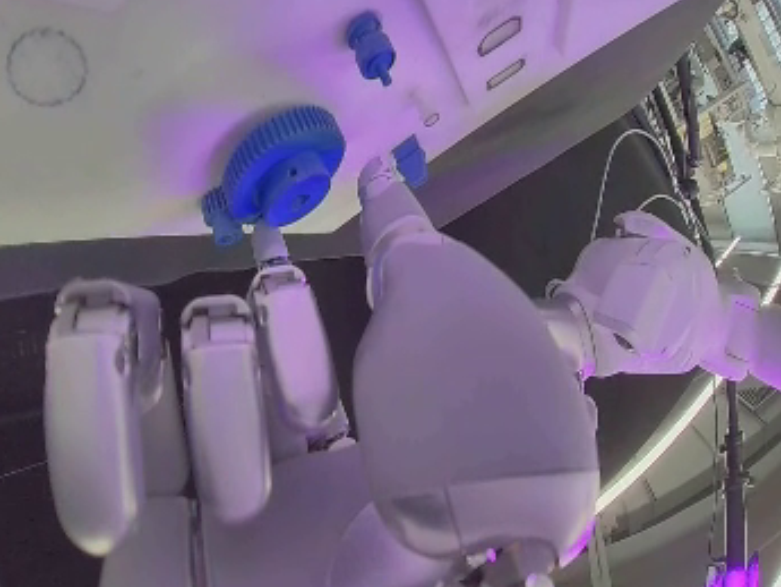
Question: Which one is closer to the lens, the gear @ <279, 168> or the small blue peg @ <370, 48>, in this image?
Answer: The small blue peg

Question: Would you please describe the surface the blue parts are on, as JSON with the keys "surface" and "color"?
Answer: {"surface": "flat board or panel with outlined shapes", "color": "white with a purple tint"}

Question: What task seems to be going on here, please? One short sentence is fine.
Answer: A robot hand seems to be reaching for or handling a blue gear at a white board.

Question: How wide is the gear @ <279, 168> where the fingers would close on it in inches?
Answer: 1.6 inches

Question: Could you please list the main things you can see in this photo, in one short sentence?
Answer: I can see pale robot hand parts, a large blue gear, some smaller blue parts, a white board, and a cluttered room in the background.

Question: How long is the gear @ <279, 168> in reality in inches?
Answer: 2.3 inches

